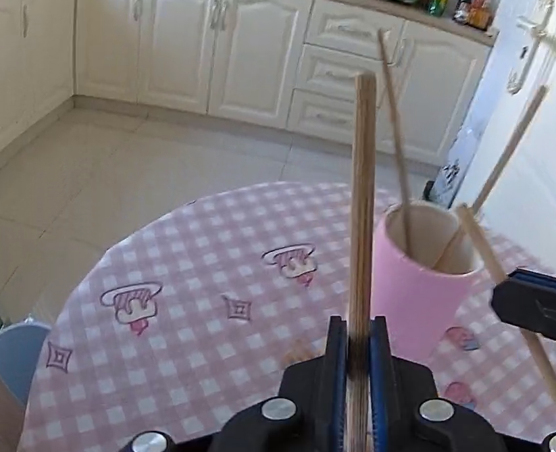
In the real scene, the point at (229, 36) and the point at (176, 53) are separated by 28 cm, point to point.
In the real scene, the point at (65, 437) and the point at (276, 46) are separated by 178 cm, point to point.
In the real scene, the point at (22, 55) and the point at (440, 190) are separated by 184 cm, point to point.
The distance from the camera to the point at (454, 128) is 180 cm.
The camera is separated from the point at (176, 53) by 183 cm.
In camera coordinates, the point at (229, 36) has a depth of 174 cm.
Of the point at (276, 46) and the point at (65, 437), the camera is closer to the point at (65, 437).
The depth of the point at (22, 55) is 147 cm.
